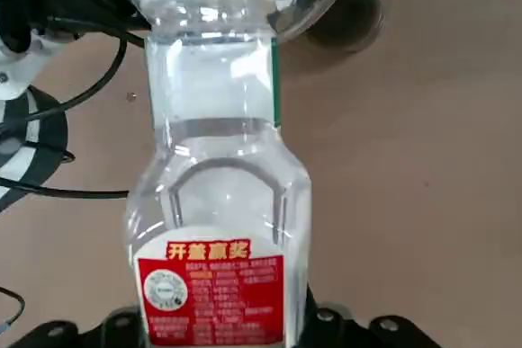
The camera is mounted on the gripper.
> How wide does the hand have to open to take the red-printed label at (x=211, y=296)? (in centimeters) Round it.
4 centimeters.
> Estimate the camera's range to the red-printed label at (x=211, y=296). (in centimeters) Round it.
9 centimeters.
